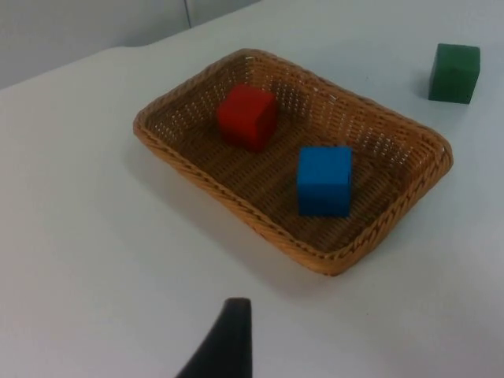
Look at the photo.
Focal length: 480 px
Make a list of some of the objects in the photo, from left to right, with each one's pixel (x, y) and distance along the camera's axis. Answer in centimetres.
1. red cube: [247, 118], 52.0 cm
2. blue cube: [324, 178], 45.2 cm
3. brown wicker basket: [398, 159], 50.9 cm
4. green cube: [456, 70], 56.3 cm

